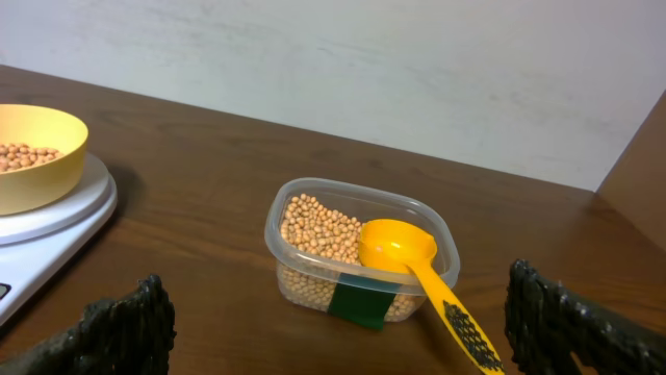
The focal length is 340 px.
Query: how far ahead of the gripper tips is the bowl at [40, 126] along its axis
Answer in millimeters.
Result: 227
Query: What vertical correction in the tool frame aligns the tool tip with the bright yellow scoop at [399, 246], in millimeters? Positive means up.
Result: -94
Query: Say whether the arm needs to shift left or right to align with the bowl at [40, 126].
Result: left
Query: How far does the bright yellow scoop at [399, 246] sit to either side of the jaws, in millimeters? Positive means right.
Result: 58
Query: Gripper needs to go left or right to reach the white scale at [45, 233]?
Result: left
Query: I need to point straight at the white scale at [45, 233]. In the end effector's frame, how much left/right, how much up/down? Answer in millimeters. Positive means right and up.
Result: [-225, -73]
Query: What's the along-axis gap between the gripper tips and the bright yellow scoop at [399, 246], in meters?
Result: 0.168
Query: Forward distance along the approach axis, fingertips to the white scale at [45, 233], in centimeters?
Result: 15.1
